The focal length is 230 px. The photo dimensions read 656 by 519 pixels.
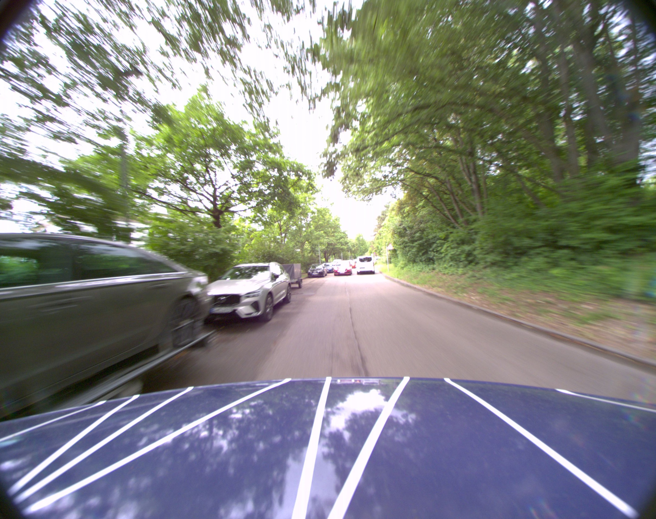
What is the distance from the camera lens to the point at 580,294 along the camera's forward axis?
17.5 feet

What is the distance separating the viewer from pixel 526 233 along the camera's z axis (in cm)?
764

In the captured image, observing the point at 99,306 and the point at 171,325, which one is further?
the point at 171,325

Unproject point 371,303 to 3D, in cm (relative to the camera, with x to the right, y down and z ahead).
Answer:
(170, 167, 937)

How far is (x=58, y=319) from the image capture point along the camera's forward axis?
1.75 metres

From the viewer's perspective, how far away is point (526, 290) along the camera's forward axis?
22.2ft

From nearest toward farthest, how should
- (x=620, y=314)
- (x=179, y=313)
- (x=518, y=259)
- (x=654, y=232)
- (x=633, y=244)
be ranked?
1. (x=179, y=313)
2. (x=620, y=314)
3. (x=654, y=232)
4. (x=633, y=244)
5. (x=518, y=259)

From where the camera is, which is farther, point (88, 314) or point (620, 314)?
point (620, 314)

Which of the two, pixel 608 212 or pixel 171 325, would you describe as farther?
pixel 608 212

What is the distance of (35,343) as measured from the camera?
1595mm

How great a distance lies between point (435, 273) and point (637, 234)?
8694 mm

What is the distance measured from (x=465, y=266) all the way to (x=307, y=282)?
11561 mm

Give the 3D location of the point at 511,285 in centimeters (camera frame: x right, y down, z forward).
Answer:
(602, 78, 763)

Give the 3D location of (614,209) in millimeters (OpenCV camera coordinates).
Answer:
(6709, -1236, 5413)

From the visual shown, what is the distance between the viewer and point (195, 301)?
136 inches

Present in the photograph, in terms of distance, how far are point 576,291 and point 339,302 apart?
7.05 metres

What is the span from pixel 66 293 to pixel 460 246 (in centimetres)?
1481

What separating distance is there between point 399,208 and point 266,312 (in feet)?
54.9

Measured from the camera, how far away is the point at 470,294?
870cm

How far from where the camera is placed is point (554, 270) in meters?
6.73

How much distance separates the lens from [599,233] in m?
5.73

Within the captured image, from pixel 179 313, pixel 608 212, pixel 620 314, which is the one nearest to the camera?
pixel 179 313

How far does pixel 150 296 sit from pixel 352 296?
30.7ft
